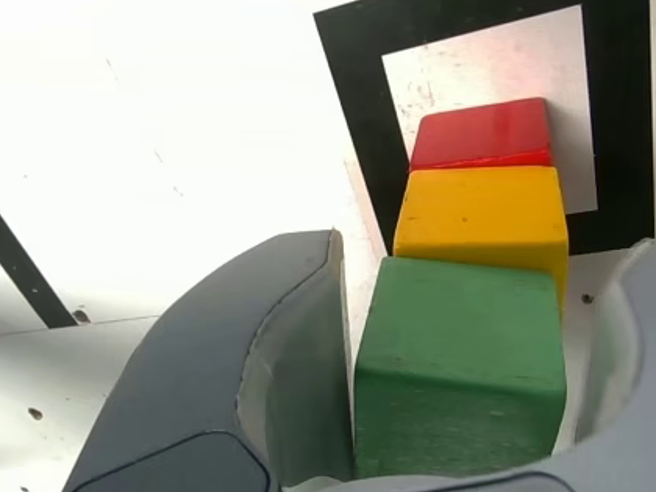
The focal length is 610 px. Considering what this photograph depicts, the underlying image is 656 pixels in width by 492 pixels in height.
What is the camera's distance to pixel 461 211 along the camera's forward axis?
15.4 cm

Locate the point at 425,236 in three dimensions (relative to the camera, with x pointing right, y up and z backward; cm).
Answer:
(2.4, 0.2, -14.7)

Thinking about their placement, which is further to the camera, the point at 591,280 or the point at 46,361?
the point at 46,361

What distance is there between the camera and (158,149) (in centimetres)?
24.2

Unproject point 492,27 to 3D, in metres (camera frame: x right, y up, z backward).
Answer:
(0.051, 0.067, -0.191)

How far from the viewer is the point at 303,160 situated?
231mm

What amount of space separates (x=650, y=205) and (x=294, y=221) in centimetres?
13.0

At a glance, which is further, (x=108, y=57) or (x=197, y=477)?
(x=108, y=57)

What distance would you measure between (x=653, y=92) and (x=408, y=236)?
0.335 ft

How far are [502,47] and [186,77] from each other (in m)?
0.109

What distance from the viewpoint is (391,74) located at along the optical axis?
0.206 meters

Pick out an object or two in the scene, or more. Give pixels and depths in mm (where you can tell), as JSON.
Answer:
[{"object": "yellow cube", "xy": [484, 219], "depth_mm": 149}, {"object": "green cube", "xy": [461, 367]}]

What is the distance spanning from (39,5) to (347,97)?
113mm

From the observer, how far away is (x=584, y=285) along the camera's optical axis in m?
0.233

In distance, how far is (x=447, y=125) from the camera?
0.655 feet

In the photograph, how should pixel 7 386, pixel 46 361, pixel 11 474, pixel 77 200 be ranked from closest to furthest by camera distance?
1. pixel 77 200
2. pixel 46 361
3. pixel 7 386
4. pixel 11 474

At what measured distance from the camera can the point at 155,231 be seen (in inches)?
10.45

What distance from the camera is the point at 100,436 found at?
7.5cm
